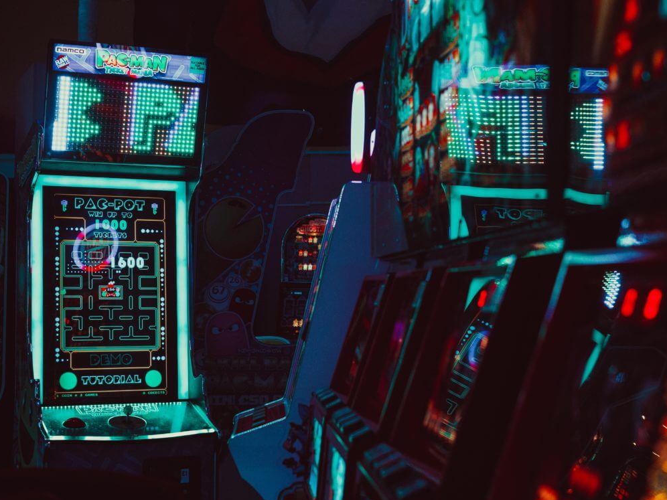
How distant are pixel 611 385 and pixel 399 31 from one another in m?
1.26

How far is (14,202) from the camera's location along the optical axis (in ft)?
13.1

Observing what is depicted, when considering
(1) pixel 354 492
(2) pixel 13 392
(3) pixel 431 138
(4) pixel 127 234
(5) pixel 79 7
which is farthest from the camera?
(5) pixel 79 7

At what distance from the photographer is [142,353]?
3.05 metres

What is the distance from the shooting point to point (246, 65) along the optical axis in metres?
8.11

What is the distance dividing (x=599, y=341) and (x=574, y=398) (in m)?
0.61

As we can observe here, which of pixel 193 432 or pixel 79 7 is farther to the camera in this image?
pixel 79 7

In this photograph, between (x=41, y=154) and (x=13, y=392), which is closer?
(x=41, y=154)

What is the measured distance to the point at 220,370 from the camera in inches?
272

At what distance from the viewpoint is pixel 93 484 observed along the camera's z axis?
118 cm

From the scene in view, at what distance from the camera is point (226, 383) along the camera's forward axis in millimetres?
6779

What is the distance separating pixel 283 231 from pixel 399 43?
6027 mm

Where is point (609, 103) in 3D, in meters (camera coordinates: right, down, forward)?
(0.35, -0.18, 0.86)

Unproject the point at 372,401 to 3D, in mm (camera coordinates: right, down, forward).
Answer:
(107, 414, 1861)

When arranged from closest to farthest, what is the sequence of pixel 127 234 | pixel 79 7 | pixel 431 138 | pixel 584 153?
pixel 584 153, pixel 431 138, pixel 127 234, pixel 79 7

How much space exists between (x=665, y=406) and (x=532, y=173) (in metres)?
0.49

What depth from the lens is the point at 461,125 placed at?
5.15 feet

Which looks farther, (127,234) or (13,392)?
(13,392)

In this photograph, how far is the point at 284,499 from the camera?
227 centimetres

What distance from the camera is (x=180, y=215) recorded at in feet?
10.4

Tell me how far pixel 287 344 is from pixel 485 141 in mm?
6179

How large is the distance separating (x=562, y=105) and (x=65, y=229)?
2.42 metres

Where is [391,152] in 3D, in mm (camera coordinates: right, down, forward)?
(188, -315, 2225)
